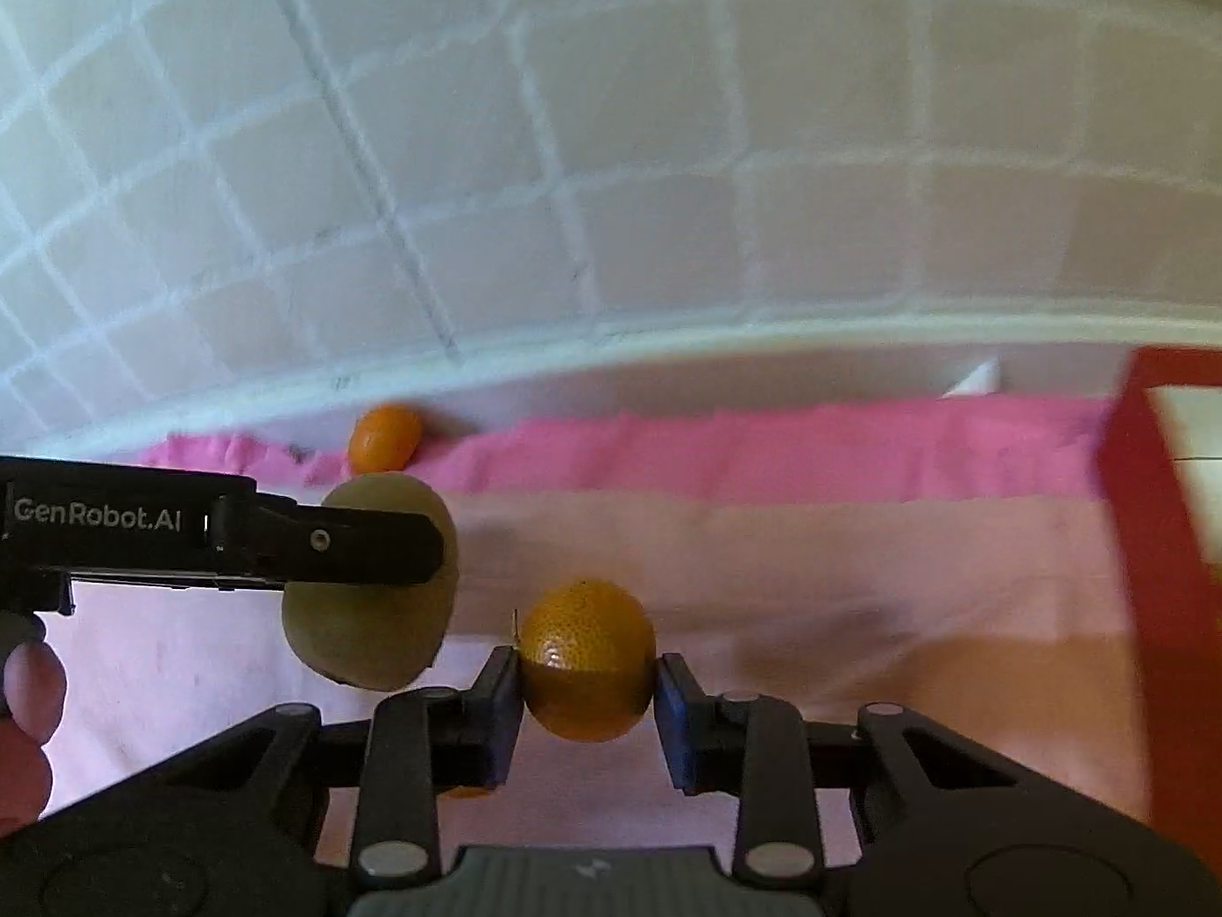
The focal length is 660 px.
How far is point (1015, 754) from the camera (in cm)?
17.5
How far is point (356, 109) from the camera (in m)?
0.218
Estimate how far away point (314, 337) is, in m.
0.323
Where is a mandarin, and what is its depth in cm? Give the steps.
Pixel: (588, 660)
Edges: (574, 580), (603, 741)
Size in pixels = √((603 − 574)² + (741 − 580)²) = 164 px
True size ≈ 3.3 cm
Distance = focal length × true size ÷ size in pixels = 660 × 3.3 ÷ 164 = 13.3 cm
